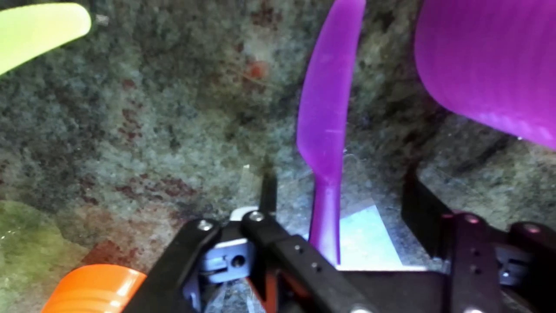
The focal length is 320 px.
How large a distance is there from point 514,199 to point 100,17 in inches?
8.47

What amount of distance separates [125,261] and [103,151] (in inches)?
2.82

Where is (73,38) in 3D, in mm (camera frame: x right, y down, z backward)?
(-86, -50, -133)

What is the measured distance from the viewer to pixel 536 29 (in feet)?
0.263

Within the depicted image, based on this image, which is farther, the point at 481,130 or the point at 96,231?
the point at 96,231

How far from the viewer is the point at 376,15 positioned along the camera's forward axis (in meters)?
0.129

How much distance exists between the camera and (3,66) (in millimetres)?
138

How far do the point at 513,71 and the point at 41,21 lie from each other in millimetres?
171

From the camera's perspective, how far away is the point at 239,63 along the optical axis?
0.454 ft

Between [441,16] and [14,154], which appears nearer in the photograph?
[441,16]

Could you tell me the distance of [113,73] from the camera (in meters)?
0.141

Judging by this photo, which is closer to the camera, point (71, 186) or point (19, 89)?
point (19, 89)

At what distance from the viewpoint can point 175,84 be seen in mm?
143

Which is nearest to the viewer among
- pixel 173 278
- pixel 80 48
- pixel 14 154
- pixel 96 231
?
pixel 173 278

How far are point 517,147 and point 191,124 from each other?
0.157 metres

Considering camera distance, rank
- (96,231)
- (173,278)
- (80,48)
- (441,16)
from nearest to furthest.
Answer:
(173,278) → (441,16) → (80,48) → (96,231)

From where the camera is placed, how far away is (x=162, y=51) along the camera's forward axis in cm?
13.6

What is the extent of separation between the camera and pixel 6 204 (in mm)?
172

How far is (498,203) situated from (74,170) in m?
0.220

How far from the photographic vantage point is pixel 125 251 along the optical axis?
18.6 cm

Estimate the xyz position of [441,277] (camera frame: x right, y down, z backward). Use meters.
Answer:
(0.046, 0.034, -0.090)

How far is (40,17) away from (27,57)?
0.019m

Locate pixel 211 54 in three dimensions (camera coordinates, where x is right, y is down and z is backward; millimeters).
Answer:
(-29, -44, -137)
